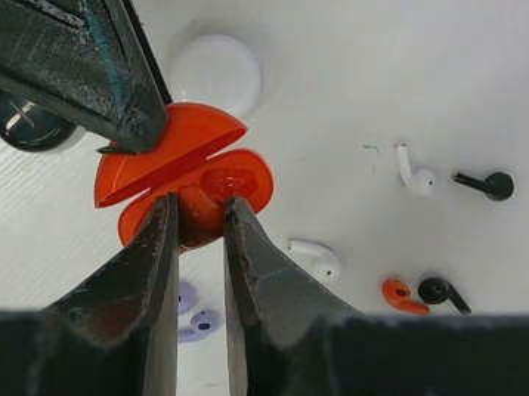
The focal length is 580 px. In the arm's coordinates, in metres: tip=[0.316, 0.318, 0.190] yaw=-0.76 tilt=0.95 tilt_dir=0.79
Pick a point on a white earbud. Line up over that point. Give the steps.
White earbud: pixel (420, 181)
Going straight down, the gripper lands at: (203, 205)
Offset right in the picture ≈ 0.123 m
Offset up in the picture ≈ 0.005 m
Picture right, in the arm's axes = (cos(yaw), sin(yaw)) = (cos(-0.76), sin(-0.76)) = (0.725, -0.689)
Picture up, in the arm's axes = (-sin(yaw), cos(yaw)) = (0.689, 0.725)
Move = offset right × picture right + offset up × picture up = 0.123 × (0.725, -0.689) + 0.005 × (0.689, 0.725) = (0.093, -0.081) m
Goal = tip + move = (0.316, 0.318) + (0.093, -0.081) = (0.409, 0.237) m
Length of the move = √(0.093² + (-0.081)²) = 0.123 m
Lined up before the move (within 0.02 m)? 0.123 ≥ 0.02, so no
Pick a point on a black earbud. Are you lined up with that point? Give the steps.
Black earbud: pixel (436, 288)
Going straight down, the gripper lands at: (203, 205)
Offset right in the picture ≈ 0.132 m
Offset up in the picture ≈ -0.055 m
Picture right, in the arm's axes = (cos(yaw), sin(yaw)) = (cos(-0.76), sin(-0.76)) = (0.725, -0.689)
Picture up, in the arm's axes = (-sin(yaw), cos(yaw)) = (0.689, 0.725)
Move = offset right × picture right + offset up × picture up = 0.132 × (0.725, -0.689) + (-0.055) × (0.689, 0.725) = (0.058, -0.131) m
Goal = tip + move = (0.316, 0.318) + (0.058, -0.131) = (0.374, 0.187) m
Length of the move = √(0.058² + (-0.131)²) = 0.143 m
Lined up (within 0.02 m)? 0.143 ≥ 0.02, so no
